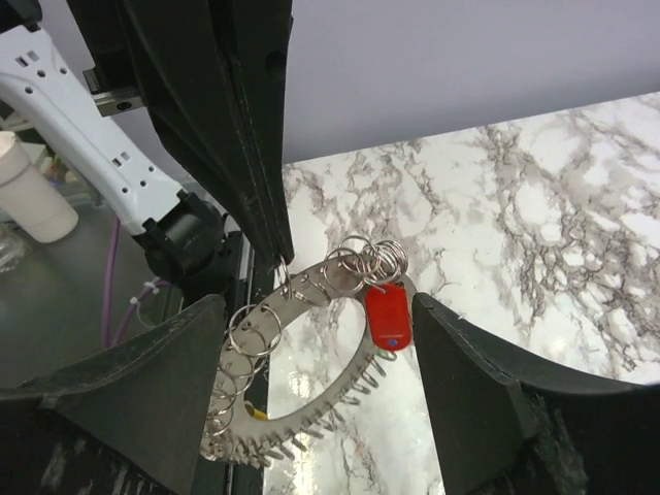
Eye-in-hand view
Q: What is the depth value of the spot at pixel (400, 108)?
A: The spot at pixel (400, 108) sits about 67.1 centimetres away.
Q: Between the spot at pixel (405, 35) and the spot at pixel (400, 108), what's the distance?
A: approx 11.5 centimetres
Q: Which is more close to camera, the spot at pixel (7, 262) or the spot at pixel (53, 22)?
A: The spot at pixel (53, 22) is the nearer one.
Q: What is the distance between the camera and the spot at pixel (154, 420)?
A: That's 9.1 centimetres.
Q: closer one? the spot at pixel (529, 136) / the spot at pixel (241, 290)
A: The spot at pixel (241, 290) is closer.
